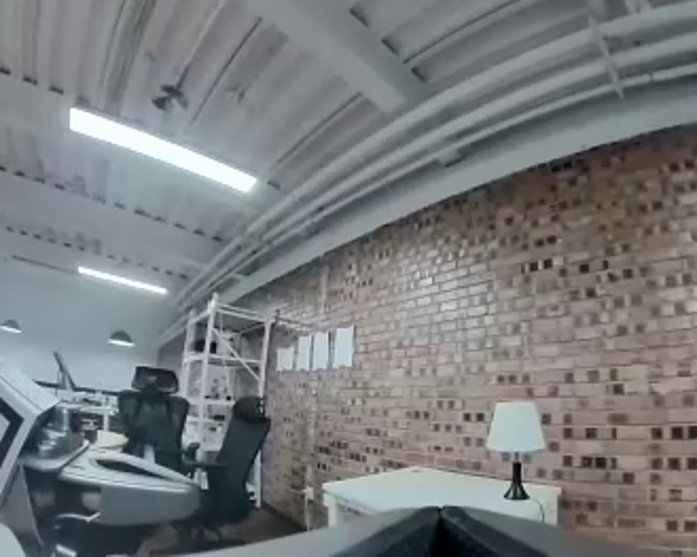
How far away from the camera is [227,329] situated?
346.1cm

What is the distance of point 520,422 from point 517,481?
232 mm

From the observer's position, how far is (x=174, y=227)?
3.731m

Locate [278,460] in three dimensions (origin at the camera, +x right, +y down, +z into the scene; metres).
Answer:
(-0.661, 1.484, 2.477)

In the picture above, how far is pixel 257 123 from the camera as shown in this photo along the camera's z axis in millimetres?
2231

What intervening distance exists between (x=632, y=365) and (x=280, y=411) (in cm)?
257.0

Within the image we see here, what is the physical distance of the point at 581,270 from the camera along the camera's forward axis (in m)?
1.095

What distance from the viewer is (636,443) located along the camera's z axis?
704mm

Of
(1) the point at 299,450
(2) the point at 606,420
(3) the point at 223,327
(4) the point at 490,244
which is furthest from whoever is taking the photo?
(3) the point at 223,327

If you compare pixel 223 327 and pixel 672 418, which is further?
pixel 223 327

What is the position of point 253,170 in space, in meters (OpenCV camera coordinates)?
(-0.802, -0.891, 2.732)

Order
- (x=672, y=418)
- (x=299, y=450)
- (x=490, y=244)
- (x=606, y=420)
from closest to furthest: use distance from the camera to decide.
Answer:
(x=672, y=418)
(x=606, y=420)
(x=490, y=244)
(x=299, y=450)

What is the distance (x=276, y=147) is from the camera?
7.993 ft

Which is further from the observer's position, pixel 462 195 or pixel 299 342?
pixel 299 342

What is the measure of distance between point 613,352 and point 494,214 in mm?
925

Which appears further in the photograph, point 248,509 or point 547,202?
point 248,509

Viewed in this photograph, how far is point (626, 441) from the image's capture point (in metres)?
0.737

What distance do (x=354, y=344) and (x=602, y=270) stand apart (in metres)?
1.530

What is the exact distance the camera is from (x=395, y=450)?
5.132 ft

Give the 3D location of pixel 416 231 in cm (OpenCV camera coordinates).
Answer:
(40.8, -29.7, 196.9)

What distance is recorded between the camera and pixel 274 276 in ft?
11.249

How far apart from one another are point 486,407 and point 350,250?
157.2cm

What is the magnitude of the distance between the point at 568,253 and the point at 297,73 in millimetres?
1768
